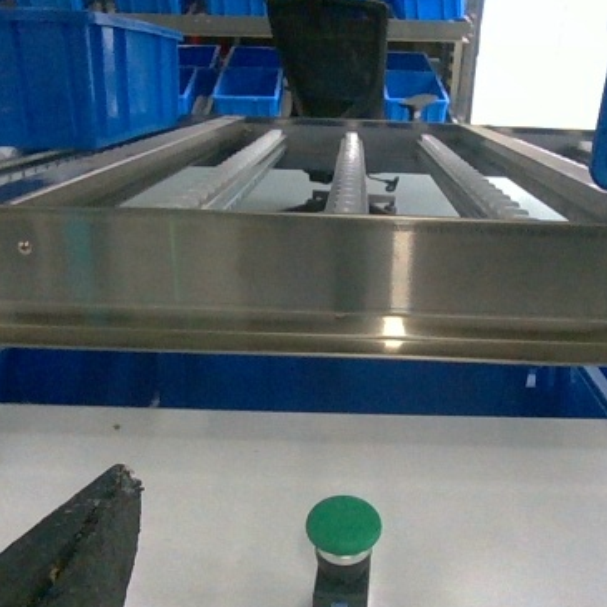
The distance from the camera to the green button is 34.1 cm.
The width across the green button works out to 3.8 cm.
